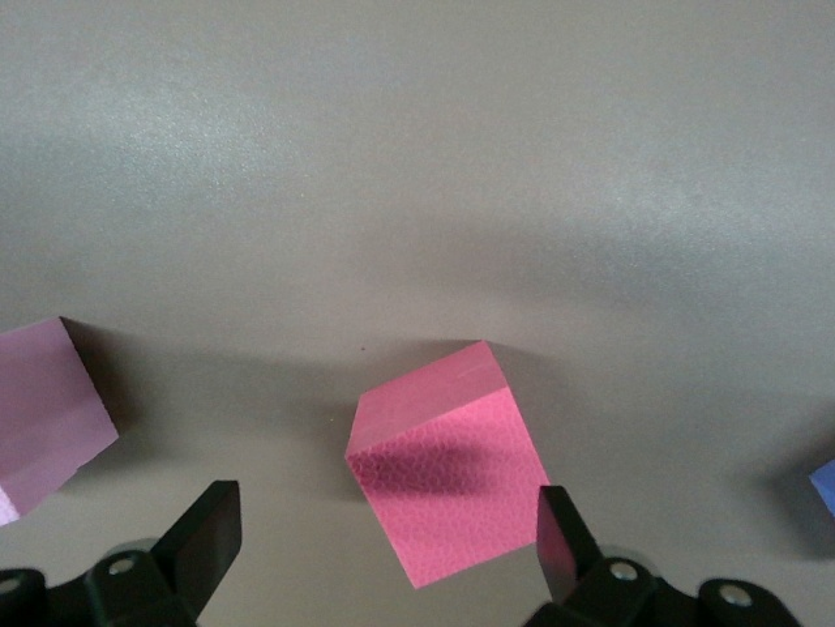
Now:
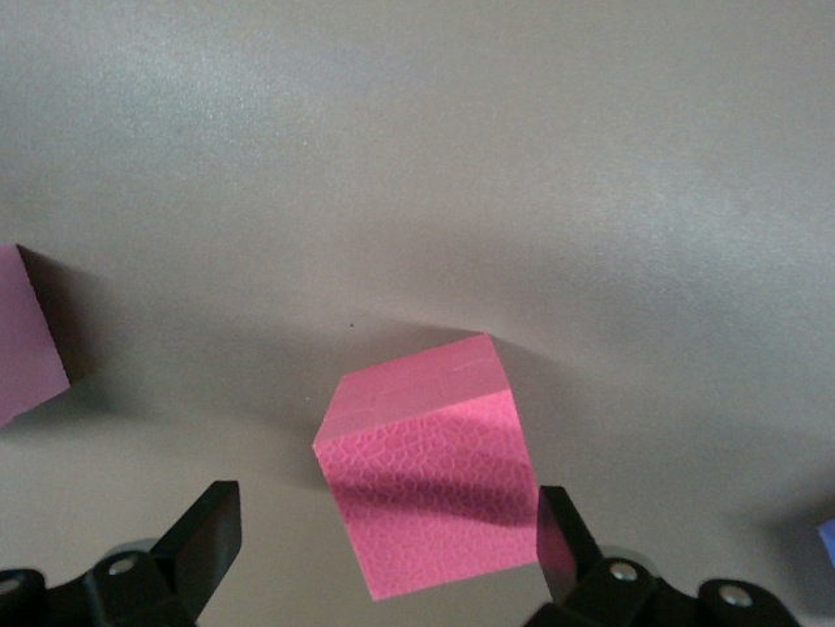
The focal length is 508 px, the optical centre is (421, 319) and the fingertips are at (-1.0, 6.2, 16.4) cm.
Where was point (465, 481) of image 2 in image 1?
[482, 471]
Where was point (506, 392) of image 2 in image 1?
[506, 390]
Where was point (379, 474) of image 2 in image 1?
[405, 476]
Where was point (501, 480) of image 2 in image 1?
[513, 467]
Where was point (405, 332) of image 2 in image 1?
[411, 349]
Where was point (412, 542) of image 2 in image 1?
[442, 531]
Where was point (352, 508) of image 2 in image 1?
[386, 508]
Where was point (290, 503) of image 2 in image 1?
[328, 515]
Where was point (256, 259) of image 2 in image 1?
[271, 302]
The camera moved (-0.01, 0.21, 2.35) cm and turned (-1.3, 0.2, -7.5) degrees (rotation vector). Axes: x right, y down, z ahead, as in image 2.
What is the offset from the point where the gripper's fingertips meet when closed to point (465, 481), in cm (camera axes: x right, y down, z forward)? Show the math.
Same point in image 1: (482, 471)
Lens distortion: small
Corrected for the turn = (482, 471) rotated by (1.3, -0.2, 7.5) degrees = (460, 465)
Parallax in y = 465 - 481 = -16 px
Pixels from centre = 465 - 319 = 146 px
Depth = (focal length * move down - pixels from centre * move ahead) / parallax = (508 * 0.21 - 146 * 2.35) / (-16) = (106.68 - 343.1) / (-16) = -236.42 / (-16) = 14.8 cm
Right of the camera = (x - centre x) * depth / focal length = (465 - 421) * 14.8 / 508 = 1.3 cm
Down from the camera = (y - centre y) * depth / focal length = (481 - 319) * 14.8 / 508 = 4.7 cm
From the fingertips = (right, down, depth) - fingertips = (1.3, 4.7, 14.8) - (-1.0, 6.2, 16.4) = (2.3, -1.5, -1.6) cm
Would the fingertips close on that exact spot? maybe
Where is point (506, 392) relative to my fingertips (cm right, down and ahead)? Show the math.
Same point in image 1: (506, 390)
Lens distortion: small, but the shift is too small to rely on once the turn is undone
Estimated depth ≈ 14.8 cm
Right of the camera = (x - centre x) * depth / focal length = (506 - 421) * 14.8 / 508 = 2.5 cm
Down from the camera = (y - centre y) * depth / focal length = (392 - 319) * 14.8 / 508 = 2.1 cm
From the fingertips = (right, down, depth) - fingertips = (2.5, 2.1, 14.8) - (-1.0, 6.2, 16.4) = (3.5, -4.1, -1.6) cm
Would the fingertips close on that exact spot? no
